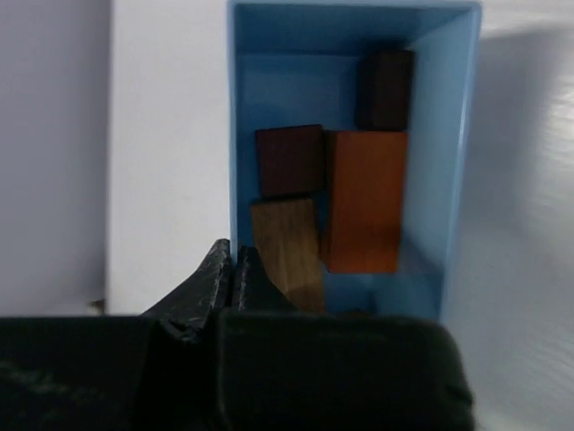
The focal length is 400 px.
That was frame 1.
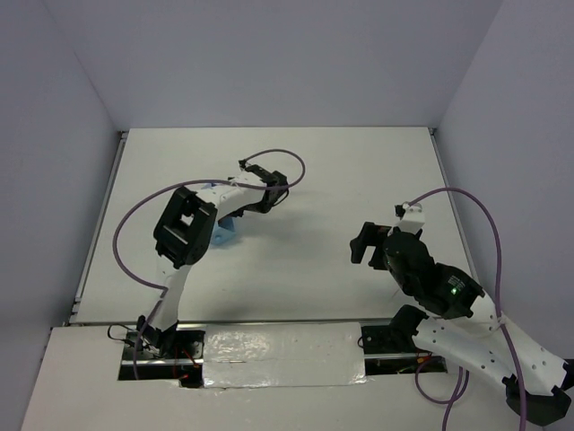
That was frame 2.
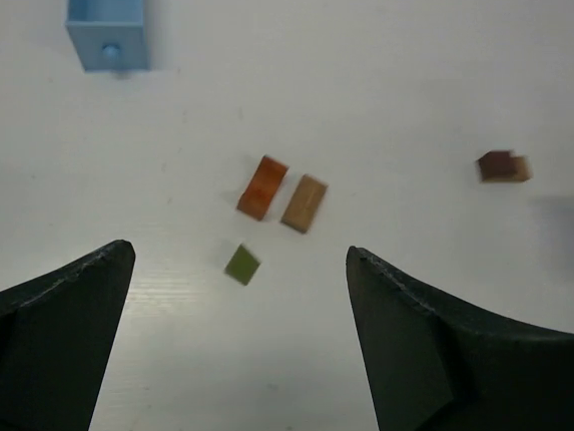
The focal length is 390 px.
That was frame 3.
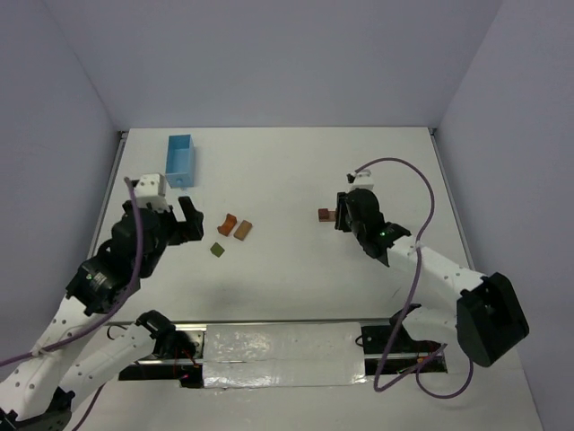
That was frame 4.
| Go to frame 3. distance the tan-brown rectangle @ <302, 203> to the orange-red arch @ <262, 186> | 1.8 inches |
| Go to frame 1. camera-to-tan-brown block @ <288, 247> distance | 6.6 inches |
